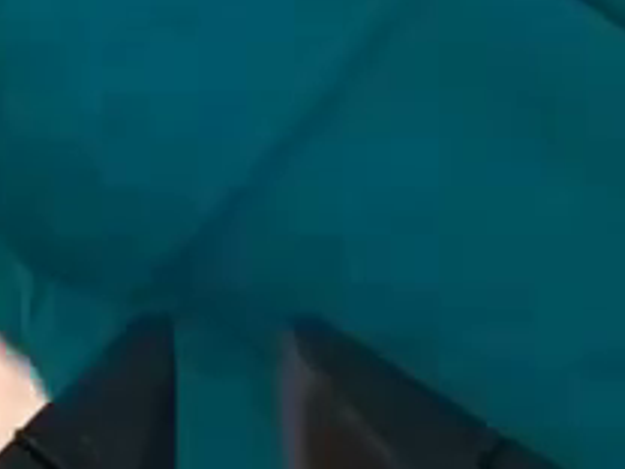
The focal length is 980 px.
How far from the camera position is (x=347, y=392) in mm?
88

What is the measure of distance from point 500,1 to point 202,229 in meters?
0.093

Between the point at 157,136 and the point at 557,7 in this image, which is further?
the point at 157,136

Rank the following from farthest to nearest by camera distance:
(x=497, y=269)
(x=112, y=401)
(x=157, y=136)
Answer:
(x=157, y=136), (x=497, y=269), (x=112, y=401)

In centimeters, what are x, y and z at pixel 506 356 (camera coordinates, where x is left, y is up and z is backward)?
(-4.1, -2.6, -22.2)

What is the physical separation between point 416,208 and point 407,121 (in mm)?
22

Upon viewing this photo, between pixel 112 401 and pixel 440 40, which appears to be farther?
pixel 440 40

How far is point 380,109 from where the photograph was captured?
24.6cm

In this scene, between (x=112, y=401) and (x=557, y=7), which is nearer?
(x=112, y=401)

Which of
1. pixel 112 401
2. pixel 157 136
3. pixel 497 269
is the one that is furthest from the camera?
pixel 157 136

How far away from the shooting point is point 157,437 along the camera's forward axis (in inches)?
3.08

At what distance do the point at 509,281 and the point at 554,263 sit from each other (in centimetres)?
1.0

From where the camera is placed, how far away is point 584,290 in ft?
0.717

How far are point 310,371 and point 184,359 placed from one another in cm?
15.9

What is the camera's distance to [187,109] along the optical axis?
0.879 feet

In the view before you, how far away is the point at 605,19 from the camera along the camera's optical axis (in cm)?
22.8

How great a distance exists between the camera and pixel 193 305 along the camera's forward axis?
255 mm

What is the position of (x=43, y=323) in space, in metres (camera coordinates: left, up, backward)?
(0.077, -0.026, -0.273)

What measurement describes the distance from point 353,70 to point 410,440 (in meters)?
0.182

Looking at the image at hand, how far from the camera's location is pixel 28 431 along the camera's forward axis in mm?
72

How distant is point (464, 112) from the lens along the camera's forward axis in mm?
237

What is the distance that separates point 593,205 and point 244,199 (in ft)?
0.276

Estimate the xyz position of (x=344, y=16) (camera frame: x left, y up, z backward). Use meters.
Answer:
(-0.007, 0.056, -0.255)
